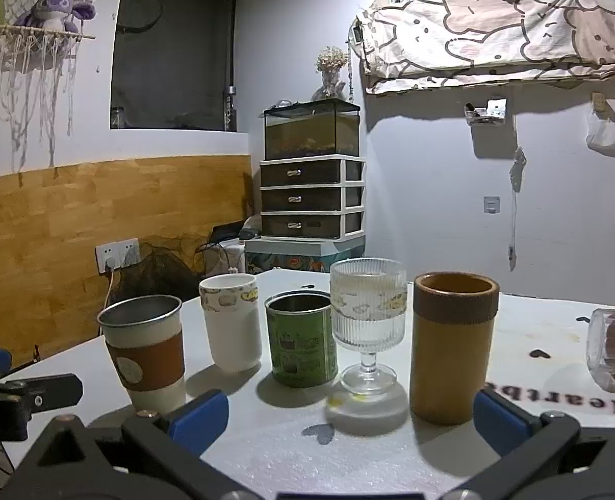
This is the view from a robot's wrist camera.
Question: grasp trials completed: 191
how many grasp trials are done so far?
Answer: 191 trials

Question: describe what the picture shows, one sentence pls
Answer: A row of assorted cups and containers stands on a white table in front of a gripper, with a small drawer unit, a tank and a wall partly covered in wood behind.

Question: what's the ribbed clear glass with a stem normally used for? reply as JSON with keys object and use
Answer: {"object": "stemmed glass", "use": "holding drinks"}

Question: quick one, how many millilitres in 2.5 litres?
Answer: There are 2500 millilitres in 2.5 litres.

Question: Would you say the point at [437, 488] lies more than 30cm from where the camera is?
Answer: no

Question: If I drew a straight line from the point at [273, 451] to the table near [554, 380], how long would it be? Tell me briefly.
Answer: ~29.9cm

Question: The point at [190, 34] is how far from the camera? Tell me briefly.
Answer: 142.8cm or so.

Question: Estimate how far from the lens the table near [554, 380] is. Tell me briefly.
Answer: Close to 32.4cm.

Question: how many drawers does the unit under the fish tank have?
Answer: It has three drawers.

